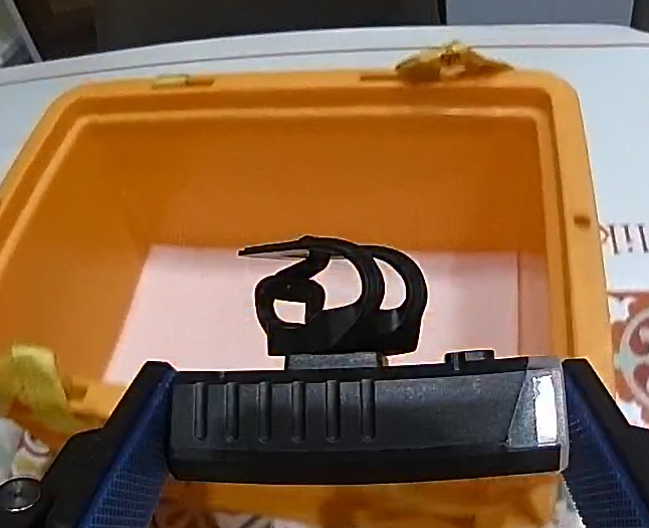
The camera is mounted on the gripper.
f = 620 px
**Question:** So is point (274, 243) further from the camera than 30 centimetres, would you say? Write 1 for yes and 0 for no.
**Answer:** 1

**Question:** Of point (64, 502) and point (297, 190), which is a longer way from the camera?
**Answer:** Point (297, 190), it's more distant.

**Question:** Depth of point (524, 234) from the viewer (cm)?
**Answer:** 34.6 centimetres, roughly.

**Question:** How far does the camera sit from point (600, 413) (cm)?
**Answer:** That's 8.9 centimetres.

